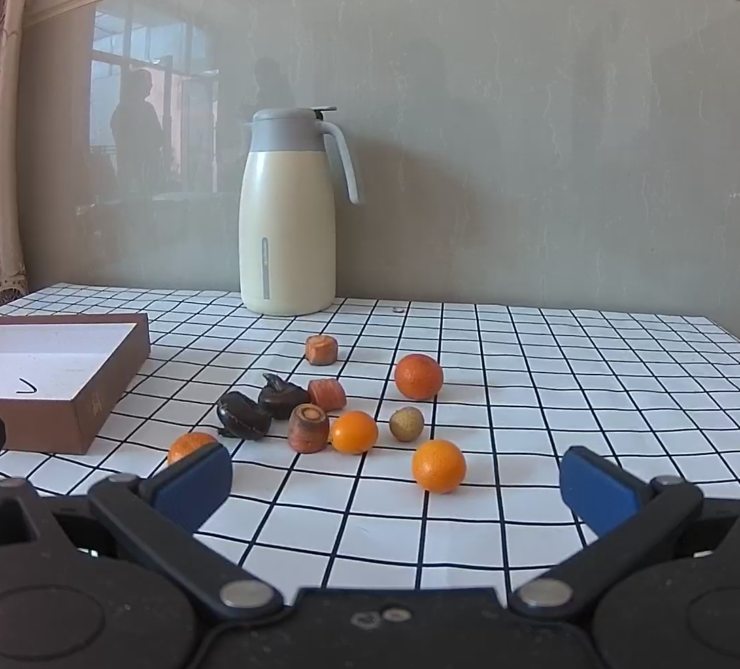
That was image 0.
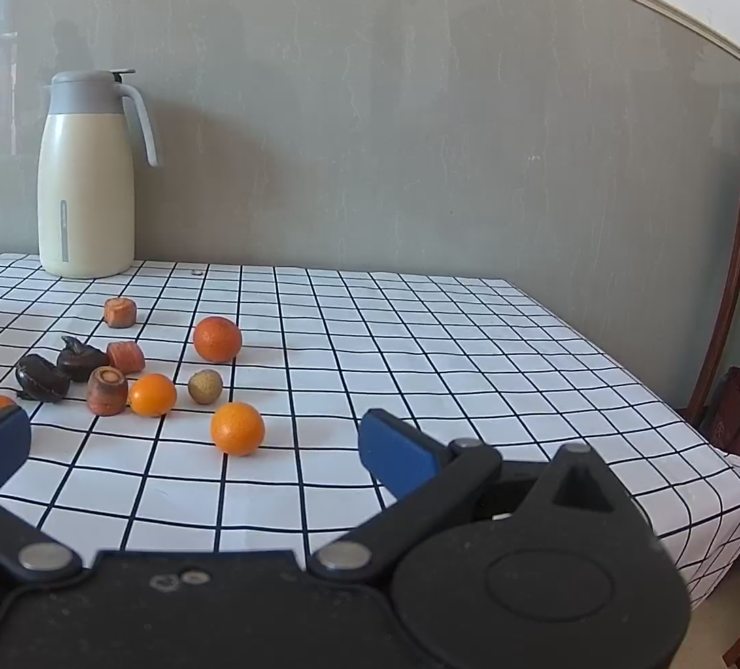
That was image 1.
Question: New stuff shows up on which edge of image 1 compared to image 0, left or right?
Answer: Right.

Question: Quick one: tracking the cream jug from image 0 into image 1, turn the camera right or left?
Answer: Left.

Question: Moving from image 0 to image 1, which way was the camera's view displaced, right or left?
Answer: Right.

